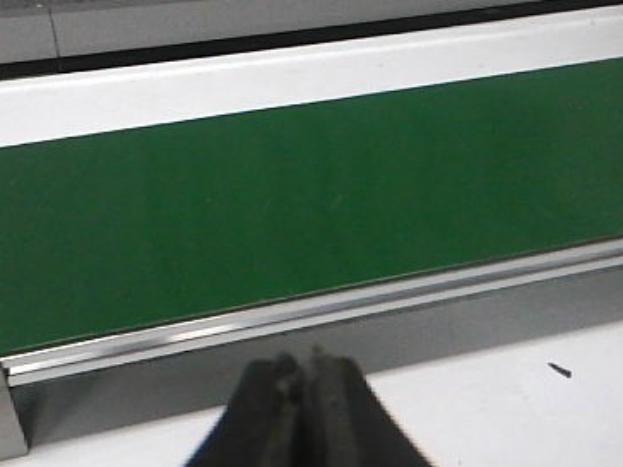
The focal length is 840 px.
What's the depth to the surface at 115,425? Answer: 41.5 cm.
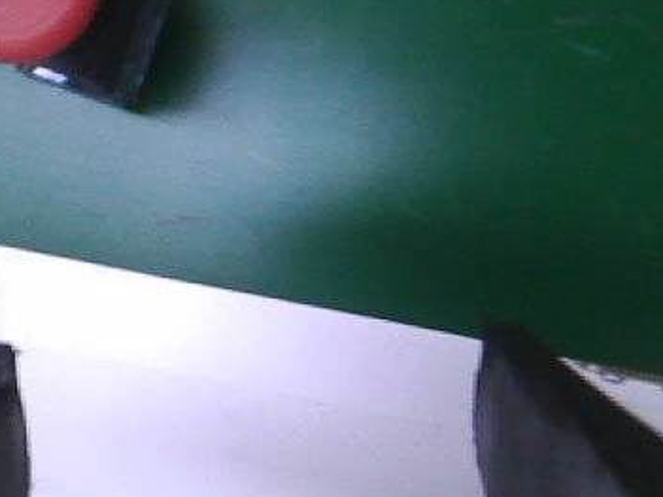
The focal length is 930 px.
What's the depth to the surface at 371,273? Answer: 25.3 cm.
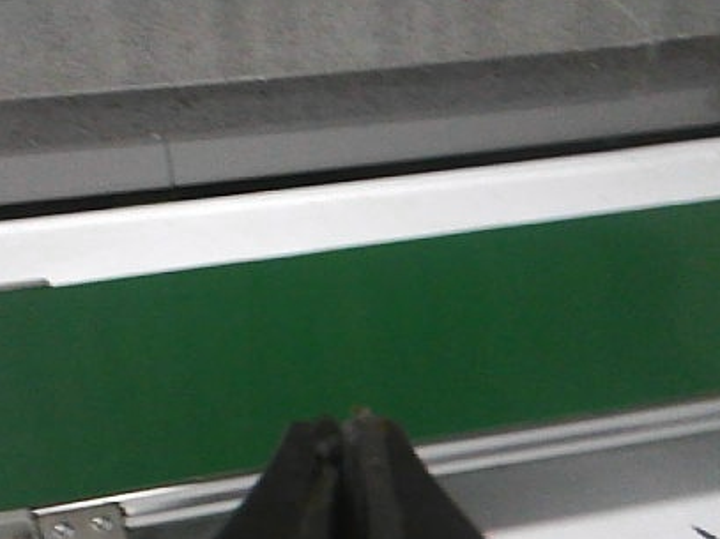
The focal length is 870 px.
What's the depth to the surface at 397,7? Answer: 64.7 cm.
